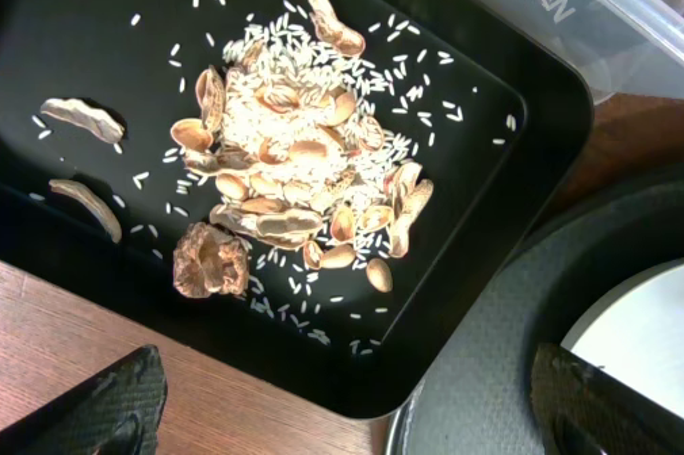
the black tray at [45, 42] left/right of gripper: left
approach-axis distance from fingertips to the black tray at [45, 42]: 13.8 cm
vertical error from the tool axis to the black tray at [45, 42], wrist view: 5.5 cm up
